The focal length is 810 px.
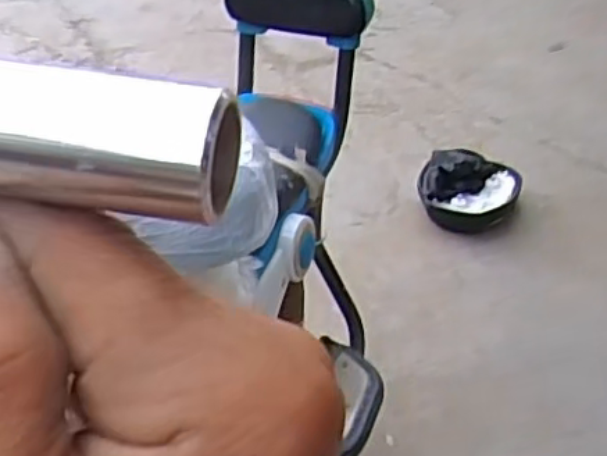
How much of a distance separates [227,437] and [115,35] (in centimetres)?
247.5

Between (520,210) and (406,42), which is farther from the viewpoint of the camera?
(406,42)

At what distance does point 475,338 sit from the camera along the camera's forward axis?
4.767ft

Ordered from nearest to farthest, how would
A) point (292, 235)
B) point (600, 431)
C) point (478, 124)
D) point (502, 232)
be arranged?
point (292, 235) < point (600, 431) < point (502, 232) < point (478, 124)

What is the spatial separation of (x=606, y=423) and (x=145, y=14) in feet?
6.13

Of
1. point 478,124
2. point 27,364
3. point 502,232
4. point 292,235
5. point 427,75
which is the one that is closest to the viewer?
point 27,364

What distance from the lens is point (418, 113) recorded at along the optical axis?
6.877 ft

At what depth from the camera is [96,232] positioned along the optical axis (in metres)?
0.14

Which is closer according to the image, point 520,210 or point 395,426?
point 395,426

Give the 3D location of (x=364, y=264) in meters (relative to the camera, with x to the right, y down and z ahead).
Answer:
(0.129, 0.077, 1.707)

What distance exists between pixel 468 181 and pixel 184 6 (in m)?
1.28

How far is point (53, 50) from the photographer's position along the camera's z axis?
2440 millimetres

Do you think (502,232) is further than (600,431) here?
Yes

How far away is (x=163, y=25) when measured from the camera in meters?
2.49

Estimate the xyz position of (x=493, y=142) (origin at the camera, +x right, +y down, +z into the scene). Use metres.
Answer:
(0.481, -0.216, 2.037)

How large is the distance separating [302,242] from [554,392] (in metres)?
0.71

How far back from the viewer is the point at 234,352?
0.13 meters

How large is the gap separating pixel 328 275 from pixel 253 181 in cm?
44.3

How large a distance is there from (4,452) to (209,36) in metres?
2.46

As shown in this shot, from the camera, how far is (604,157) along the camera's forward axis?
1.92m

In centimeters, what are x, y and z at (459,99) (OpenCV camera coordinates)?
(41.7, -34.5, 216.5)

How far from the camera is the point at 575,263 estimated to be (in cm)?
159.0

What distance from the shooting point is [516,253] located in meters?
1.65
